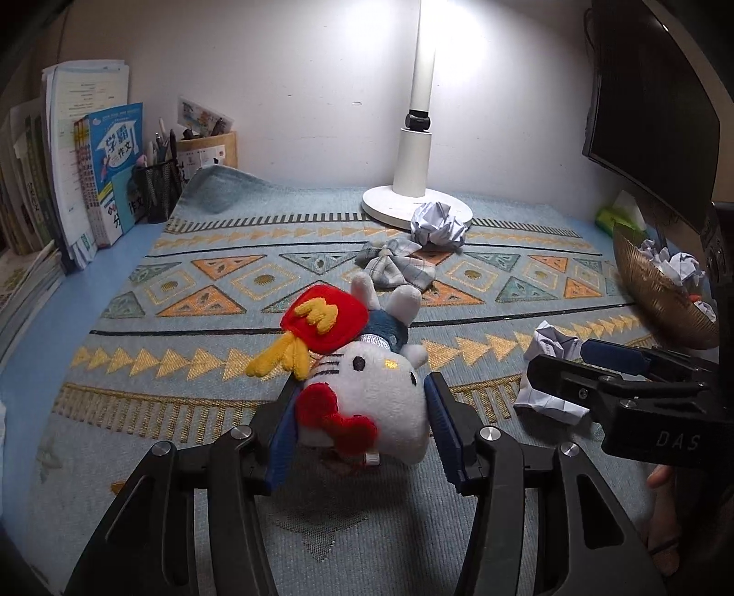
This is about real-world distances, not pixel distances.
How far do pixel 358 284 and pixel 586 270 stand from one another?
36.4 cm

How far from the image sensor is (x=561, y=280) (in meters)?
0.28

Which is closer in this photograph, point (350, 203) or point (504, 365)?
point (504, 365)

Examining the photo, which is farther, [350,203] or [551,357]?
[350,203]

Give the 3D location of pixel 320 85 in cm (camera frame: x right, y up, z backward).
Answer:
(-6.6, 33.6, -32.9)

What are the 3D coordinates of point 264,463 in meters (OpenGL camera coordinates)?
(-0.027, -0.043, -0.065)

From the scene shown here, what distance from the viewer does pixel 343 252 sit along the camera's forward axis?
0.28 meters

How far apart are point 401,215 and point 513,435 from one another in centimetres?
27.0

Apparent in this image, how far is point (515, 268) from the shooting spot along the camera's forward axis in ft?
0.94

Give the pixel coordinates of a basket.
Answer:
[656, 294]

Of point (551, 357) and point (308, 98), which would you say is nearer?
point (551, 357)

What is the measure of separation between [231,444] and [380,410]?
0.05m

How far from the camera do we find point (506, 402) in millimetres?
156

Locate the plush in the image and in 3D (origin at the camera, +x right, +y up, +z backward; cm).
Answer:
[367,390], at (0.1, -3.1, -10.2)

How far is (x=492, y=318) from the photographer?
0.22m

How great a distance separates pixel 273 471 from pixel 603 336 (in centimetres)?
30.0

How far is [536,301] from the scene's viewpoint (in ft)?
0.79

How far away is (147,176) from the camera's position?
0.979ft

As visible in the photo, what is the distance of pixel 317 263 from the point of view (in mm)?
265
